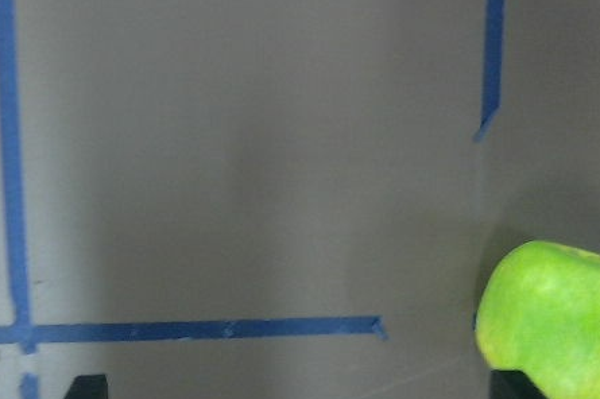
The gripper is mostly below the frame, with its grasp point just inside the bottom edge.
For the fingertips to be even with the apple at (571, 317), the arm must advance 15.4 cm.
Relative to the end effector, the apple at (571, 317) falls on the right.
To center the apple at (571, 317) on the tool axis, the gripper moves 15.1 cm to the right and 3.9 cm down.
